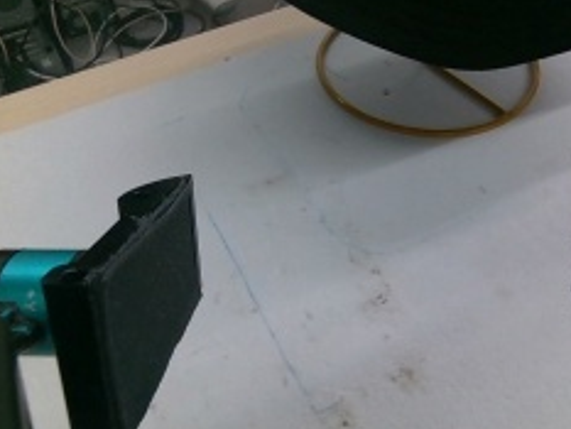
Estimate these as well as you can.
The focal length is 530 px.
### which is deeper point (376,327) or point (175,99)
I'd go with point (175,99).

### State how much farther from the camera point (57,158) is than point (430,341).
10.4 cm, approximately.

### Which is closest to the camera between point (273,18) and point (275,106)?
Point (275,106) is closer.

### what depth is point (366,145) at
It's about 33.2 cm away.

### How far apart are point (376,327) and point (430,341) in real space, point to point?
About 2.6 cm apart.

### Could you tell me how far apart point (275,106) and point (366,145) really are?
Approximately 7.2 cm.

